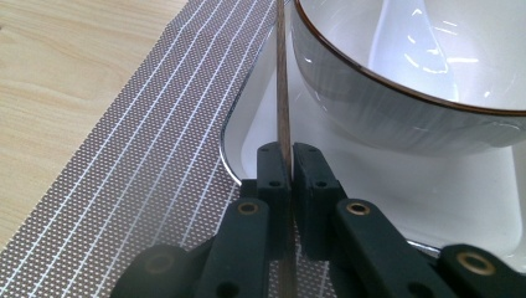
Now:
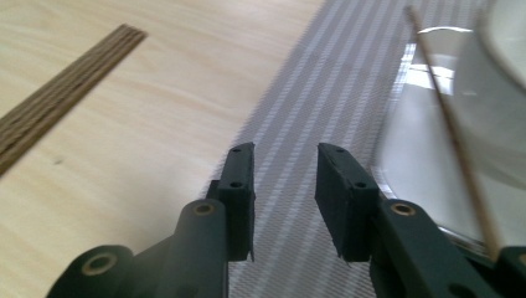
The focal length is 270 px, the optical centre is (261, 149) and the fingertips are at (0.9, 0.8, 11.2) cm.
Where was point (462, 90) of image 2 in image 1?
[302, 57]
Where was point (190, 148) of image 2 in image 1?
[35, 148]
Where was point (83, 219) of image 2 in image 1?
out of view
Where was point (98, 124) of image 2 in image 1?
out of view
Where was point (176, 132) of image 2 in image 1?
[22, 132]
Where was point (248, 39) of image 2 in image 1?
[118, 22]
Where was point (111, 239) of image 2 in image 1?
out of view
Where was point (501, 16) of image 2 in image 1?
out of view
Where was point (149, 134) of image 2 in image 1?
out of view
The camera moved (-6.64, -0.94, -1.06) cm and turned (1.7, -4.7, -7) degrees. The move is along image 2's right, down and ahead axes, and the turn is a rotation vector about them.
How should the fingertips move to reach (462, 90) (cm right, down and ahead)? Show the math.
Same point in image 1: (302, 57)
Lens distortion: small
Corrected for the turn = (302, 57) rotated by (-1.7, 4.7, 7) degrees = (335, 71)
Disparity in x = 335 − 462 = -127 px
Pixels from centre = 335 − 261 = 74 px
Depth = (focal length × move right − pixels from centre × move ahead) ÷ disparity = (270 × (-6.64) − 74 × (-1.06)) ÷ (-127) = (-1792.8 − (-78.44)) ÷ (-127) = -1714.36 ÷ (-127) = 13.5 cm
Right of the camera = (x − centre x) × depth ÷ focal length = (462 − 261) × 13.5 ÷ 270 = 10.1 cm
Down from the camera = (y − centre y) × depth ÷ focal length = (90 − 149) × 13.5 ÷ 270 = -3.0 cm
Offset = (right, down, depth) − fingertips = (10.1, -3.0, 13.5) − (0.9, 0.8, 11.2) = (9.2, -3.8, 2.3) cm
Between the fingers? no
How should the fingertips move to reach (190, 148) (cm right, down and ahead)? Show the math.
Same point in image 1: (35, 148)
Lens distortion: small
Corrected for the turn = (35, 148) rotated by (-1.7, 4.7, 7) degrees = (72, 131)
Disparity in x = 72 − 190 = -118 px
Pixels from centre = 72 − 261 = -189 px
Depth = (focal length × move right − pixels from centre × move ahead) ÷ disparity = (270 × (-6.64) − (-189) × (-1.06)) ÷ (-118) = (-1792.8 − 200.34) ÷ (-118) = -1993.14 ÷ (-118) = 16.9 cm
Right of the camera = (x − centre x) × depth ÷ focal length = (190 − 261) × 16.9 ÷ 270 = -4.4 cm
Down from the camera = (y − centre y) × depth ÷ focal length = (148 − 149) × 16.9 ÷ 270 = -0.1 cm
Offset = (right, down, depth) − fingertips = (-4.4, -0.1, 16.9) − (0.9, 0.8, 11.2) = (-5.3, -0.9, 5.7) cm
Between the fingers? no
